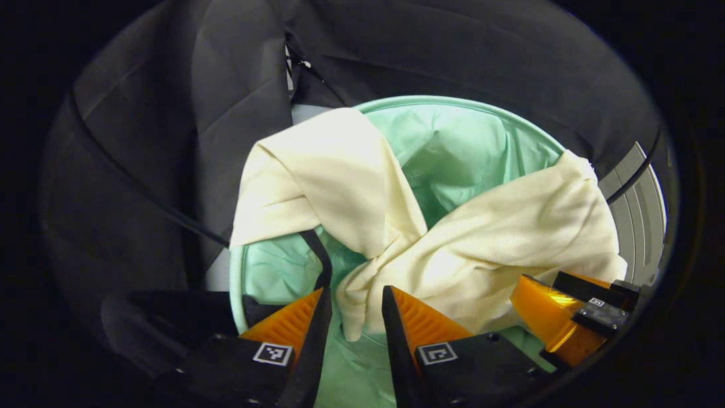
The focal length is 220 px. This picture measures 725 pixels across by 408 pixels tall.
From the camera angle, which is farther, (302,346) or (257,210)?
(257,210)

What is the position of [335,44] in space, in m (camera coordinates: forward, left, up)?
(0.577, 0.092, 0.674)

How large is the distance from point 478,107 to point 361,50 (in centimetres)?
65.2

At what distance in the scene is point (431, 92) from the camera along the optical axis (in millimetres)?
708

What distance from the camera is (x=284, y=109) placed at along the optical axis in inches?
25.14

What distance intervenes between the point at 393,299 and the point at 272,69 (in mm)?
781

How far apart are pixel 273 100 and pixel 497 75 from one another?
2.748 ft

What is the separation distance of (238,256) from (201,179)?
53.5 cm

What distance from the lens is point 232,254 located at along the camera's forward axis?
0.12m

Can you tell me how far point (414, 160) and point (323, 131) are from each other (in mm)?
140

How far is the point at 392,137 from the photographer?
222 millimetres

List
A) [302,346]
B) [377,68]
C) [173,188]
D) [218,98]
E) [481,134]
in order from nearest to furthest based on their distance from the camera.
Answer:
[302,346] → [481,134] → [173,188] → [218,98] → [377,68]

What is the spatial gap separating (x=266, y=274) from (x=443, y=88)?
0.88 meters

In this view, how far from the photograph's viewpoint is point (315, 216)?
0.16 meters

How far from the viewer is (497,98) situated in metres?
0.64

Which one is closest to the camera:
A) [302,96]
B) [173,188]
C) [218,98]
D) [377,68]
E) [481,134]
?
[481,134]

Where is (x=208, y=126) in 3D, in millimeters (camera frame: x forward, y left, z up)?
(457, 441, 253)

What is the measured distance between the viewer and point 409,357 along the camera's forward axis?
65 mm

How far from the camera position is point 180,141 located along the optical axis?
0.38 meters

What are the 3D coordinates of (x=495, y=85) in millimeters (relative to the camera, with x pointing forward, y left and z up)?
(588, -529, 524)

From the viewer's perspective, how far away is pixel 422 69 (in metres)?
0.62

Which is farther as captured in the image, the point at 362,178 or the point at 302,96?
the point at 302,96

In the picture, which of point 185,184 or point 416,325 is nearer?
point 416,325
